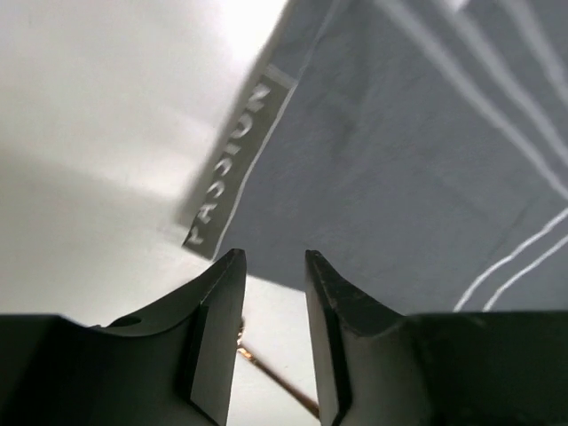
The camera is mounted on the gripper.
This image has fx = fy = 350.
**Question:** Hey, which is nearer the camera, the point at 13,276 or the point at 122,379?
**Answer:** The point at 122,379

**Question:** I want to know how far the point at 494,145 is from the point at 229,115. No need to be exact.
**Answer:** ~8 inches

**Question:** Which has the larger depth value, the point at 336,33 or the point at 494,145?
**Answer:** The point at 494,145

**Question:** what depth is the point at 393,112 at
No need to be exact.
**Answer:** ~8 inches

**Question:** Ranking the point at 229,115 and the point at 426,282 by distance from the camera, which comes out farther?
**Answer:** The point at 426,282

**Question:** Quick check: how far is the point at 393,112 from the point at 426,282? No need to be exact.
**Answer:** ~6 inches

**Question:** How far is the point at 336,33 away from the point at 13,276? No need to be exact.
**Answer:** ~8 inches

